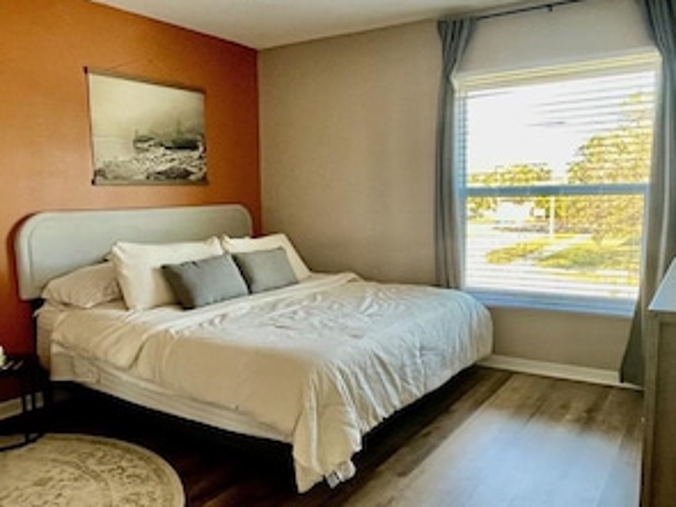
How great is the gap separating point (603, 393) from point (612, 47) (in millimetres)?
2131

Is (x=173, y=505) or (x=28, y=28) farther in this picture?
(x=28, y=28)

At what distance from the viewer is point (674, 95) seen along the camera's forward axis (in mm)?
3477

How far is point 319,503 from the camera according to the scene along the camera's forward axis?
2.40 m

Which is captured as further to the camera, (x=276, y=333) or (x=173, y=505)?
(x=276, y=333)

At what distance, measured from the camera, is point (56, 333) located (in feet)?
10.7

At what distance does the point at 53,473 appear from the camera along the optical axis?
8.64 ft

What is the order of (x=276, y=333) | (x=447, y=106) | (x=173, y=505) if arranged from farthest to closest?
(x=447, y=106)
(x=276, y=333)
(x=173, y=505)

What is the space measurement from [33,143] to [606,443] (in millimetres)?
3578

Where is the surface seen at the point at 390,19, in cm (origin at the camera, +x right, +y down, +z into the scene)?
(37, -166, 429)

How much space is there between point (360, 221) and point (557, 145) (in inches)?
61.7

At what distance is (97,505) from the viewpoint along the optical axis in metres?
2.36

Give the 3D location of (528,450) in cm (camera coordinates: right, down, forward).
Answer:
(93, 97, 287)

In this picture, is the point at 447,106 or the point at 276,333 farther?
the point at 447,106

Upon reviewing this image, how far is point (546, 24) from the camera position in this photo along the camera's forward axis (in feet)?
12.7

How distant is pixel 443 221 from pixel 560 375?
1331 millimetres

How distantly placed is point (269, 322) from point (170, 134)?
6.42 ft

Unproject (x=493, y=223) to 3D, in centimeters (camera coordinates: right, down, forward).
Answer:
(111, -20, 424)

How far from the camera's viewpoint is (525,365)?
163 inches

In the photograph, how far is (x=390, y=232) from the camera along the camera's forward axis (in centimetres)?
461

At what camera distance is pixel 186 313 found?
10.7 ft

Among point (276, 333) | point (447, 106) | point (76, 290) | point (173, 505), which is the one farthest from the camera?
point (447, 106)

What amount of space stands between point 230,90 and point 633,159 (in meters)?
3.03
